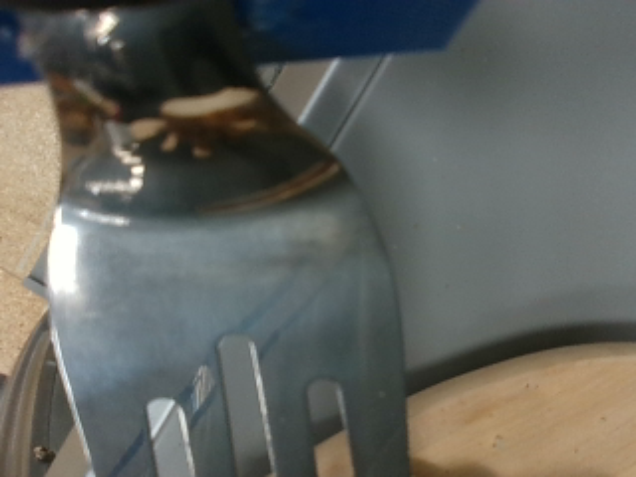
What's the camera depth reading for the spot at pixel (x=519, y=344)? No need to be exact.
0.15 m.
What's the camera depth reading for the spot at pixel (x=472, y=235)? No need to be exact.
0.14 m.
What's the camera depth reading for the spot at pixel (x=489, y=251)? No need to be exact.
0.14 m.
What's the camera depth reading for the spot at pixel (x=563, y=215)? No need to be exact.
0.14 m.
